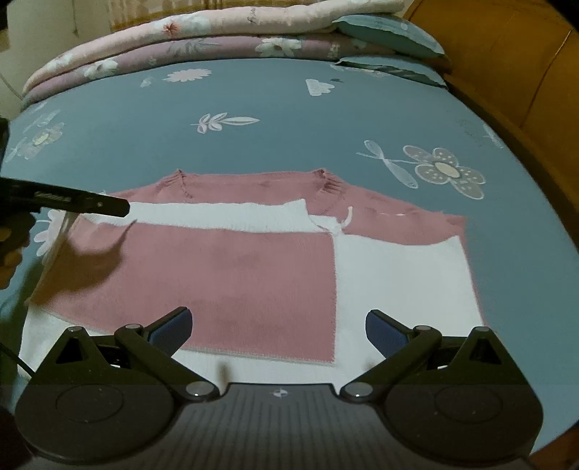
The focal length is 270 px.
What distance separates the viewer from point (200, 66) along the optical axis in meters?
0.728

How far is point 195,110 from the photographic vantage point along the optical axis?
48.2 centimetres

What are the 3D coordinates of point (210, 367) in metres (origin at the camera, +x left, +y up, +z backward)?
(0.053, -0.090, -0.185)

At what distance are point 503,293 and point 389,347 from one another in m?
0.260

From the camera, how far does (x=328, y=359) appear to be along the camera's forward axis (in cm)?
19.2

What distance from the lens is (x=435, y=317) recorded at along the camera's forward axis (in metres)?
0.206

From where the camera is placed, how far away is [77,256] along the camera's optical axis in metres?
0.233

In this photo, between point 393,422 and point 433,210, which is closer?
point 393,422

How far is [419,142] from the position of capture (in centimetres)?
44.4

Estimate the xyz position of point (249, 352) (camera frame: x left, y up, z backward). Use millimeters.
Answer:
(24, -80, -194)

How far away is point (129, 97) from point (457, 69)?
1127 millimetres

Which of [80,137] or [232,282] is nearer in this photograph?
[232,282]

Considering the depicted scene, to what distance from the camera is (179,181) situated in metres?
0.320

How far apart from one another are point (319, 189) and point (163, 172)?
22.0 cm

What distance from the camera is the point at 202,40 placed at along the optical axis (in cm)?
76.8

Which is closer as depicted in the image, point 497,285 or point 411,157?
point 497,285
